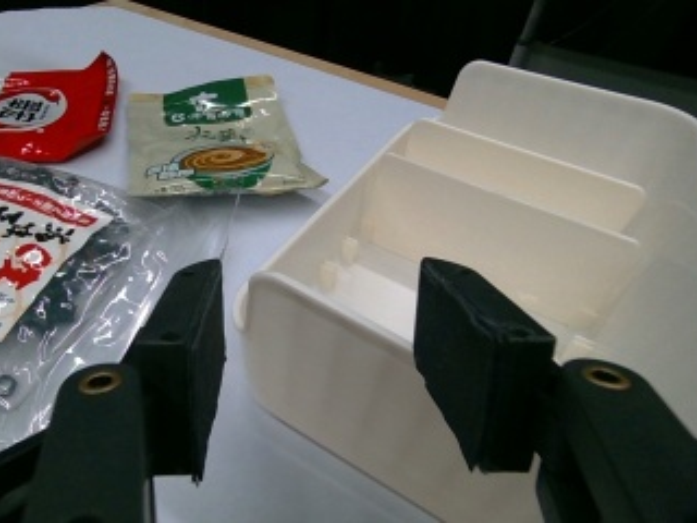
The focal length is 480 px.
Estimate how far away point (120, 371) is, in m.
0.07
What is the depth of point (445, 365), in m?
0.09
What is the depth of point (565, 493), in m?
0.06
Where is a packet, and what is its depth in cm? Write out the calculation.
Position in the image: (212, 142)
Opposite edges: (130, 137), (293, 133)
Size in the image = √((293 − 130)² + (137 − 133)²) = 163 px
Real size ≈ 13.1 cm
Depth = focal length × real size / size in the image = 480 × 13.1 / 163 = 38.6 cm
